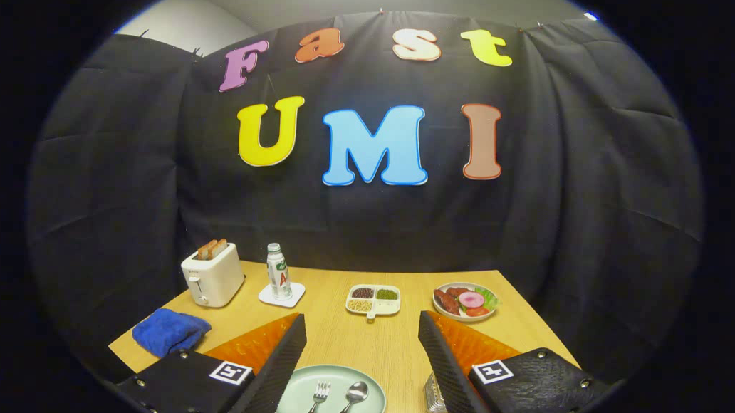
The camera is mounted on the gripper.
What depth would a depth sensor at the camera report for pixel (528, 208), in mm? Digits only. 711
How far away from the viewer does pixel (470, 114) sit, in mm? Digits only. 696
If you stretched a string from pixel (528, 208) straight to pixel (402, 77), how long would it be, in mm? Digits only. 702
